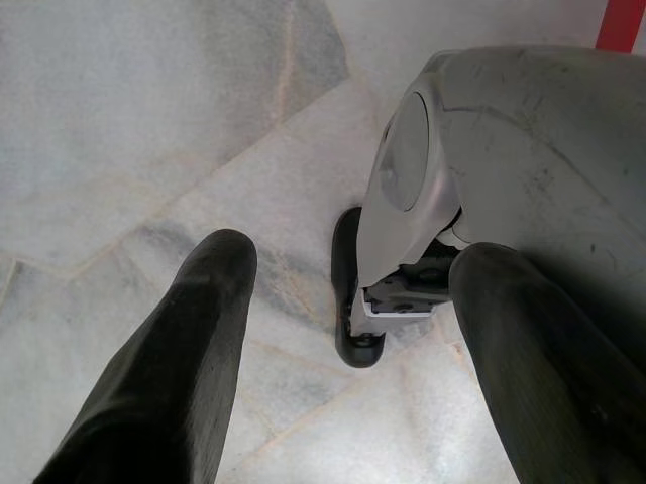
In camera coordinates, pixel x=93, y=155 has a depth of 0.529 m.
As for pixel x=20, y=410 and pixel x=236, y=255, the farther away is pixel x=20, y=410.
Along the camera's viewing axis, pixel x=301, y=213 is 0.544 m out.
